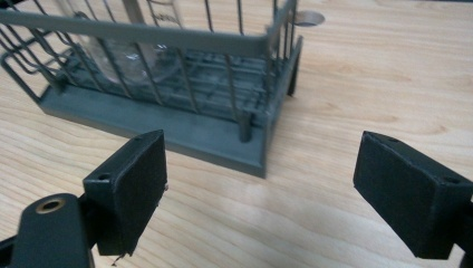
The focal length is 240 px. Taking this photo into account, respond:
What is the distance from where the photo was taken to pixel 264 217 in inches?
6.11

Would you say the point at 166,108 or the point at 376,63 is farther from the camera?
the point at 376,63

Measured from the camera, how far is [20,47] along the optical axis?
0.206 m

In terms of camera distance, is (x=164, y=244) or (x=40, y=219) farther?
(x=164, y=244)

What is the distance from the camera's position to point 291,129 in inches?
7.92

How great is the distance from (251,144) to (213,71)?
0.075m

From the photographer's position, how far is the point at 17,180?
191mm

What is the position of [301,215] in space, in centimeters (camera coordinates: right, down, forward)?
(4.2, 5.2, 15.4)

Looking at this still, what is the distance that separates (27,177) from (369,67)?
0.324 meters

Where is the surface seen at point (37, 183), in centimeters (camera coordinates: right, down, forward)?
(-15.4, 3.9, 18.7)

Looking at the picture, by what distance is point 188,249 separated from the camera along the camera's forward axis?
0.480 ft

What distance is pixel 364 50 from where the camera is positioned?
26.7 centimetres

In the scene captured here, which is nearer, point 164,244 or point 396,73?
point 164,244

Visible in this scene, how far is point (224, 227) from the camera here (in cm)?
15.3

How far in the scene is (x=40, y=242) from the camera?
0.049 m

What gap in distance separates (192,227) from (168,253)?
0.067 feet

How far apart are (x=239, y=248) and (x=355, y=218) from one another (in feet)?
0.243

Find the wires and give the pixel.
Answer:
(143, 62)
